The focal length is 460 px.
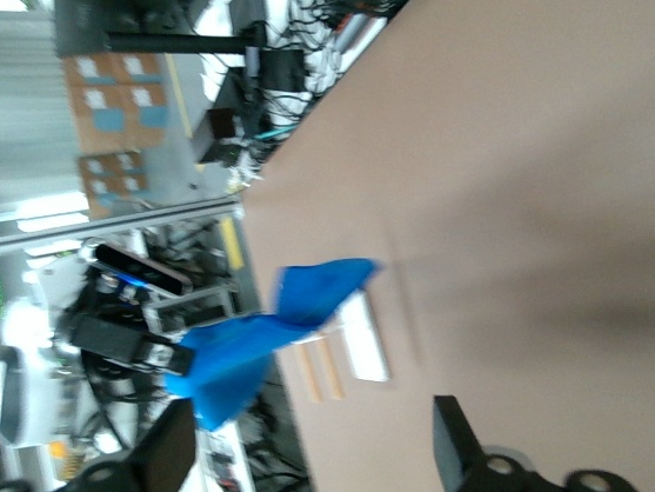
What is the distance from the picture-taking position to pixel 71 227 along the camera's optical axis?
1.242 meters

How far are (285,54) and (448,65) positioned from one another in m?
0.469

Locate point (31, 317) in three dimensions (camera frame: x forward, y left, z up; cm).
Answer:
(45.2, 28.9, -6.9)

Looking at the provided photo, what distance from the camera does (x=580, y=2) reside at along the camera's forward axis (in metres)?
0.422

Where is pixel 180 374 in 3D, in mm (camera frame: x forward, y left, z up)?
(415, 132, -116)

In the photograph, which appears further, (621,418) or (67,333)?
(621,418)

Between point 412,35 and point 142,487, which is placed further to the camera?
point 412,35

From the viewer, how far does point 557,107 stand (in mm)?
463

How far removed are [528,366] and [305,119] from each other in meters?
0.636

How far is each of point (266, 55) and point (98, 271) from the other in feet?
2.335

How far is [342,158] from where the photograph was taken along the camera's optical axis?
845 millimetres

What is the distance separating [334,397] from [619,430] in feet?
2.254

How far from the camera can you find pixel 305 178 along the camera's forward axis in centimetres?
99.4

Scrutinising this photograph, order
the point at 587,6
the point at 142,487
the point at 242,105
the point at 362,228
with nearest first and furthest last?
the point at 142,487, the point at 587,6, the point at 362,228, the point at 242,105

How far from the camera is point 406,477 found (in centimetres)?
86.2

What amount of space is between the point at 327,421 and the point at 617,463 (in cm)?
75.9

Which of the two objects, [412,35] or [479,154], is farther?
[412,35]

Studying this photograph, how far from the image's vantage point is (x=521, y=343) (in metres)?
0.563

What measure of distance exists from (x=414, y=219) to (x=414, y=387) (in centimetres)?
30.0

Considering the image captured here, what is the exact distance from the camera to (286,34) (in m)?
0.938

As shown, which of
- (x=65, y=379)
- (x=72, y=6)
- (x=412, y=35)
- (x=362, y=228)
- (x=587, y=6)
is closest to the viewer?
(x=587, y=6)

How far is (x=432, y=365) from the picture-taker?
28.75 inches

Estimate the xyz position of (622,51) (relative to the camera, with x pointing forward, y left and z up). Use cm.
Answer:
(39.8, -26.8, 17.7)
